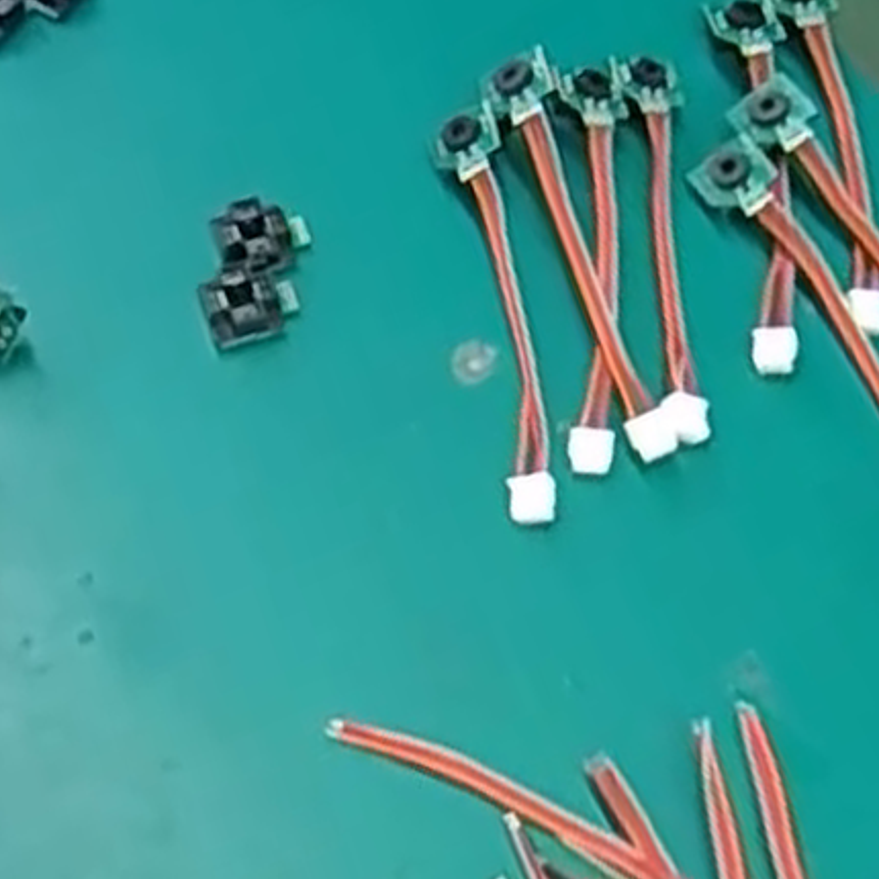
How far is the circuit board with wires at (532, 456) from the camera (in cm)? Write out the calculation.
Edge pixels: (462, 111), (535, 529)
Actual span ~ 8.3 cm
Span in the image = sqrt((535 - 462)**2 + (529 - 111)**2) = 424 px
Focal length ~ 1620 px
Depth = focal length * actual span / span in the image = 1620 * 8.3 / 424 = 31.7 cm
